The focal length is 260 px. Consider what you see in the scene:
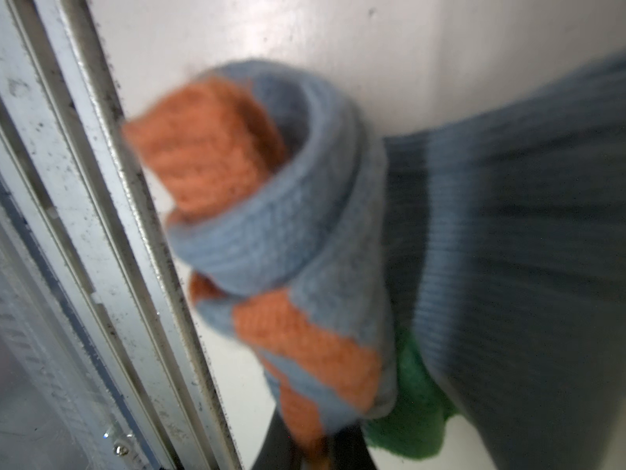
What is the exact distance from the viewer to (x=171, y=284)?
110 millimetres

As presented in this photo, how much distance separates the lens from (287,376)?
0.206ft

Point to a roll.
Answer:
[272, 212]

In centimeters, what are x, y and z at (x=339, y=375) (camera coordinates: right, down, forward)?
(0.6, 3.1, 6.3)

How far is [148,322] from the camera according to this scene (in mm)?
122

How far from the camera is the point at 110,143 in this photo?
8.6cm

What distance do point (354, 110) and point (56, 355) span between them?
197 mm

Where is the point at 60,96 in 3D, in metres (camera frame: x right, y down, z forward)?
(-0.082, -0.042, 0.084)

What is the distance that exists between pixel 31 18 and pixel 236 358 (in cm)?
12.9

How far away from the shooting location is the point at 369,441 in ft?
0.313

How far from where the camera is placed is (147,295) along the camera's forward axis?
0.117m

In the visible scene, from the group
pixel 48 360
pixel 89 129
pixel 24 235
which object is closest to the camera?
pixel 89 129

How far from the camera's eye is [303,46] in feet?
0.209

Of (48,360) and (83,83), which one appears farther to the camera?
(48,360)

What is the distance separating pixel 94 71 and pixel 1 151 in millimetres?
55

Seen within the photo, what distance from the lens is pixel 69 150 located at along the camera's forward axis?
90mm

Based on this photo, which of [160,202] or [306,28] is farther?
[160,202]
